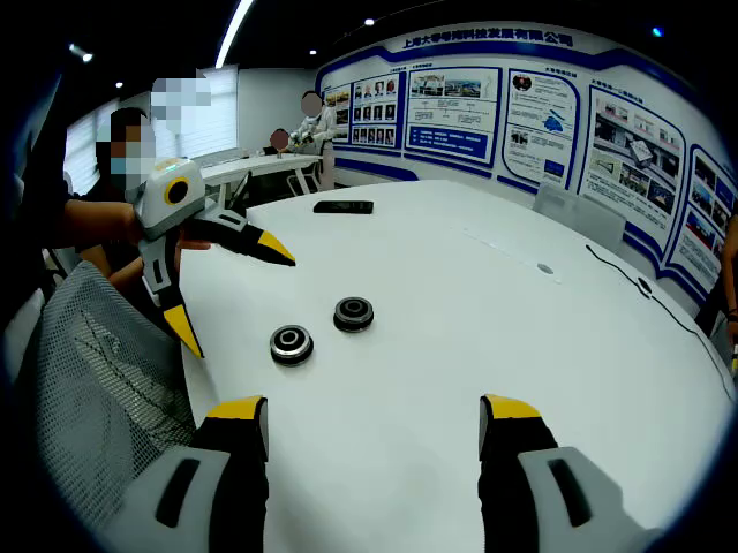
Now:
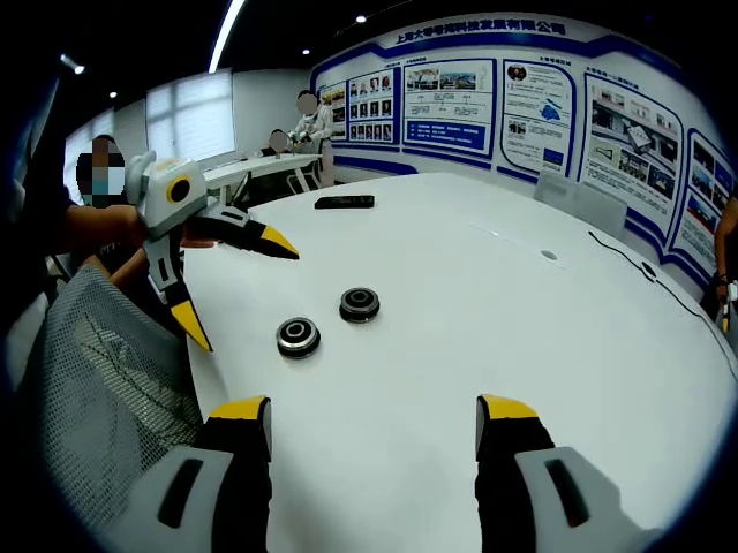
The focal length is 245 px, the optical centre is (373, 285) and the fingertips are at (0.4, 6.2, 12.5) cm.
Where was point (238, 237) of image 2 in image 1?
[234, 241]
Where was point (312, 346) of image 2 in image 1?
[305, 354]
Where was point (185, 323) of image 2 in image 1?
[176, 328]
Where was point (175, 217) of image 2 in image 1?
[172, 218]
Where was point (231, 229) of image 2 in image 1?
[228, 233]
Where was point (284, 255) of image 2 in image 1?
[280, 261]
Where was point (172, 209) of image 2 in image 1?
[169, 210]
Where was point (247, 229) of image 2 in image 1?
[244, 234]
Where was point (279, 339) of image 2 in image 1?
[273, 345]
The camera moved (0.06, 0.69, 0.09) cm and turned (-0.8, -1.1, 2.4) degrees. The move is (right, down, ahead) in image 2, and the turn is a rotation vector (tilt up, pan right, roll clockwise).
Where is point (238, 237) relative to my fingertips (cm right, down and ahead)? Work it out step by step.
Same point in image 1: (234, 241)
Lens distortion: too large to triangulate
Depth by eye ≈ 22.3 cm
Right of the camera ≈ -14.1 cm
Down from the camera ≈ -4.9 cm
Offset = (right, down, depth) - fingertips = (-14.1, -4.9, 22.3) - (0.4, 6.2, 12.5) = (-14.5, -11.1, 9.8) cm
Is that point where the fingertips would close? no
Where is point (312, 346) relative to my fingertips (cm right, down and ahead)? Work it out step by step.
Same point in image 1: (305, 354)
Lens distortion: small
Without the rotation = (305, 354) rotated by (0.8, 1.1, -2.4) degrees = (313, 353)
Parallax in y = 353 - 346 = 7 px, too small to triangulate
Depth by eye ≈ 21.9 cm
Right of the camera ≈ -5.7 cm
Down from the camera ≈ 5.8 cm
Offset = (right, down, depth) - fingertips = (-5.7, 5.8, 21.9) - (0.4, 6.2, 12.5) = (-6.1, -0.4, 9.4) cm
Is that point where the fingertips would close? no
